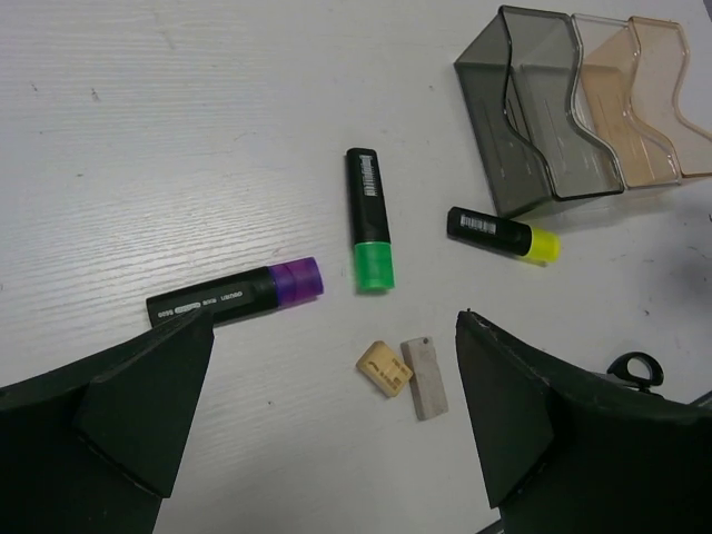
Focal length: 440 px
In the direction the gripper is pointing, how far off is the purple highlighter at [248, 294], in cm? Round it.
7cm from the fingertips.
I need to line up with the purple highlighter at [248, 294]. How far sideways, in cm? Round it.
5cm to the left, more or less.
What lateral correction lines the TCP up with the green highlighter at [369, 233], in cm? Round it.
Probably 2cm to the right.
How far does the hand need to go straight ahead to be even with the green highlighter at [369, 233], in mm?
Roughly 131mm.
